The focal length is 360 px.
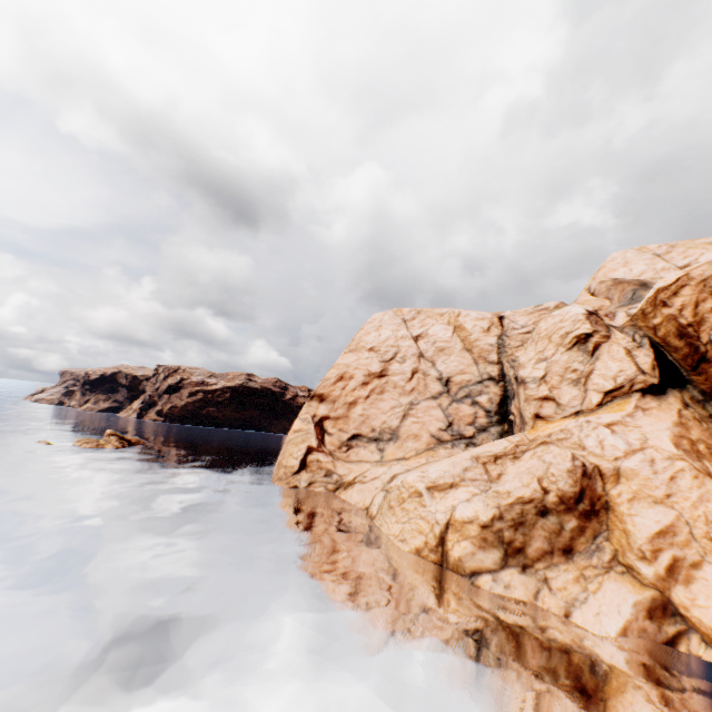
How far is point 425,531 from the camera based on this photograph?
24891 millimetres

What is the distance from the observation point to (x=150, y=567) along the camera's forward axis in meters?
18.8

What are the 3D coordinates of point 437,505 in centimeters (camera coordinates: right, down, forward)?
(591, 1082, 2573)

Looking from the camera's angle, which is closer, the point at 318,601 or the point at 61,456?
the point at 318,601

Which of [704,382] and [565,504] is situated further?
[704,382]

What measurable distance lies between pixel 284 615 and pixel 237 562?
578 centimetres

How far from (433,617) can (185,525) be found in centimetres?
1759

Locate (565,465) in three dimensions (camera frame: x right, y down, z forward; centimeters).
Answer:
(1439, 752, 2442)

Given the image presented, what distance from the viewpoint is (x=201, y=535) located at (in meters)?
23.6

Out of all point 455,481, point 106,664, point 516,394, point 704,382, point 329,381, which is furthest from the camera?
point 329,381

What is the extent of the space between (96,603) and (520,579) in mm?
21666

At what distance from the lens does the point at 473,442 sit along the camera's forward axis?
45.0 meters

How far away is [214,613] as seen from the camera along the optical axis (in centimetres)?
1555

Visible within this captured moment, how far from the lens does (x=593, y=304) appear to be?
51.0 meters

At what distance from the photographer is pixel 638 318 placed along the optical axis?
33.7m

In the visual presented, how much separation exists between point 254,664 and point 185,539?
12.3m

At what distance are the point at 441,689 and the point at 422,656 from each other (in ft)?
5.33

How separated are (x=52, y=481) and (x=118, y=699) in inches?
1146

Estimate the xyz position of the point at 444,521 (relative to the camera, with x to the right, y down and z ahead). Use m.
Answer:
(6.08, 11.36, 24.47)

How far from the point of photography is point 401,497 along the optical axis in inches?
1148

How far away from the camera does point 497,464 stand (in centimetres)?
2855

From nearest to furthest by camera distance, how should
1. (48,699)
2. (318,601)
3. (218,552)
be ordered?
(48,699), (318,601), (218,552)
